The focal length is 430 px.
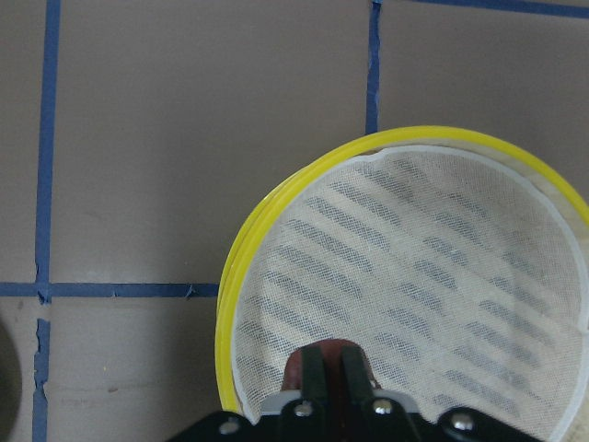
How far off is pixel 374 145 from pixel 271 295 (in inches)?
3.93

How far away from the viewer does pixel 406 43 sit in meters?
0.345

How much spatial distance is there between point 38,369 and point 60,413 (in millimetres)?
36

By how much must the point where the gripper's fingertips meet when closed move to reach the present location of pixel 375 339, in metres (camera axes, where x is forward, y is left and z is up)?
(0.086, -0.033, -0.010)

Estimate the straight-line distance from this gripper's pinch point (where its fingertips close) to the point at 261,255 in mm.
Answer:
91

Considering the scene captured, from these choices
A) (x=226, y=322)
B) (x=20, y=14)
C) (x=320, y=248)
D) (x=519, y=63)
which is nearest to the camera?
(x=226, y=322)

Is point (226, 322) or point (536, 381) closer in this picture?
point (226, 322)

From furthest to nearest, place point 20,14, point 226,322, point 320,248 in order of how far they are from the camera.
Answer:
point 20,14
point 320,248
point 226,322

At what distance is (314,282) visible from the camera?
0.796 feet

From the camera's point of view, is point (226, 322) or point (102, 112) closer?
point (226, 322)

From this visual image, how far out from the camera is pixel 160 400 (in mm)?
319

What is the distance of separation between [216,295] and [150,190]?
0.307ft

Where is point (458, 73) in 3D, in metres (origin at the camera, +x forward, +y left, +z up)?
(0.350, -0.133, 0.123)

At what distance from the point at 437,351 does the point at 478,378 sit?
0.101ft

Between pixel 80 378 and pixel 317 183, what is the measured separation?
23.0 cm

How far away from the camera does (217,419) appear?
0.107 meters

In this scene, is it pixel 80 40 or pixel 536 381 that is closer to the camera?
pixel 536 381

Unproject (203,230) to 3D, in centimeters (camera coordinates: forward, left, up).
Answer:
(32.5, 7.1, -0.6)

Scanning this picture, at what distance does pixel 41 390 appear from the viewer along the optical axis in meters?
0.309

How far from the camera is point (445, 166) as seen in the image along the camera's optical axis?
0.810 feet

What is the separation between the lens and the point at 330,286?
0.244 m

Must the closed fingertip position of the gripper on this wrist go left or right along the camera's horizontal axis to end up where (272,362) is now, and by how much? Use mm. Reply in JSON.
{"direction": "left", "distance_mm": 26}

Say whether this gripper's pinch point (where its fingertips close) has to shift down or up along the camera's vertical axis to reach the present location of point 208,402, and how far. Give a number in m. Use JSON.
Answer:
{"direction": "down", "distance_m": 0.079}

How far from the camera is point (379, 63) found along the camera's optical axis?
13.49 inches

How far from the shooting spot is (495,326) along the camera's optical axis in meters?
0.257

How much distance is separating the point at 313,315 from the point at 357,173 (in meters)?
0.084

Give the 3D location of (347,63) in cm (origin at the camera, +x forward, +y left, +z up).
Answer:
(34.0, -4.0, 12.6)
